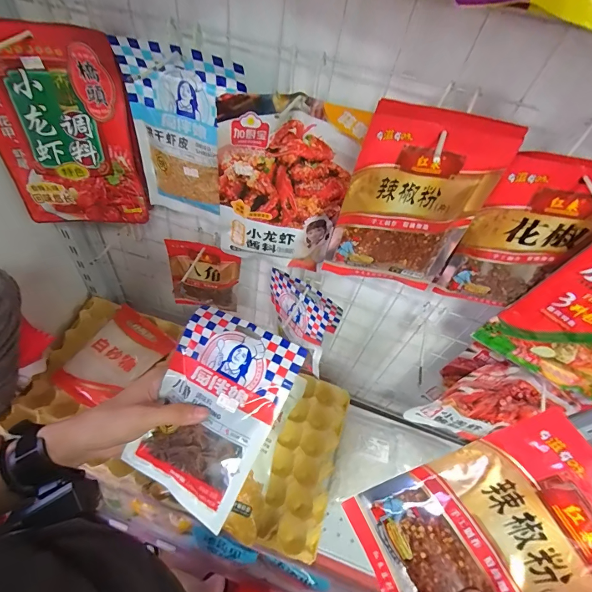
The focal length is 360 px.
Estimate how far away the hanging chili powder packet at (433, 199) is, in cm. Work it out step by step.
Endpoints: (464, 113), (407, 283)
Physical span: about 18.4 cm
Apparent span = sqrt((464 - 407)^2 + (283 - 113)^2) = 179 px
Depth = focal length * physical span / apparent span = 360 * 18.4 / 179 = 37.0 cm
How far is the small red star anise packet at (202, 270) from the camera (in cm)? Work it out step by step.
Endpoints: (168, 264), (241, 264)
Physical span: about 13.1 cm
Apparent span = 241 - 168 = 73 px
Depth = focal length * physical span / apparent span = 360 * 13.1 / 73 = 64.6 cm
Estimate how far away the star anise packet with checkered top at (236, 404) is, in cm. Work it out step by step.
Endpoints: (255, 324), (170, 494)
Physical span: about 19.4 cm
Apparent span = sqrt((255 - 170)^2 + (494 - 324)^2) = 190 px
Depth = focal length * physical span / apparent span = 360 * 19.4 / 190 = 36.8 cm
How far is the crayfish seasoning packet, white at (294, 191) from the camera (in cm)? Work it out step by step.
Endpoints: (300, 92), (300, 264)
Physical span: about 21.6 cm
Apparent span = 264 - 92 = 172 px
Depth = focal length * physical span / apparent span = 360 * 21.6 / 172 = 45.2 cm
